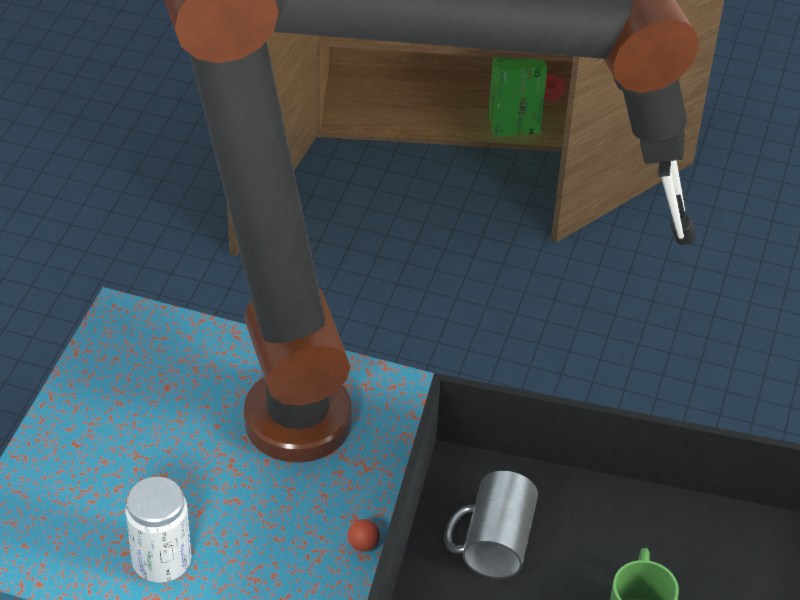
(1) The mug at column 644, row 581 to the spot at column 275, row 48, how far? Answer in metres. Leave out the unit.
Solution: 1.48
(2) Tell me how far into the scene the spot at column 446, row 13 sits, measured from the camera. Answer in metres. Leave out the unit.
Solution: 2.04
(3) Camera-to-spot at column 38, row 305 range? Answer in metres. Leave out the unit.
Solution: 3.45
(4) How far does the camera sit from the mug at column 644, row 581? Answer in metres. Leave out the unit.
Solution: 2.27
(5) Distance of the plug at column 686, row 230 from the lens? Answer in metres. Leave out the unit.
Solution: 2.40
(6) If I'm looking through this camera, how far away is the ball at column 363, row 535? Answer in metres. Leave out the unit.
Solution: 2.31
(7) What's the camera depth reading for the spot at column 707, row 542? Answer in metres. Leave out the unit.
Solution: 2.36
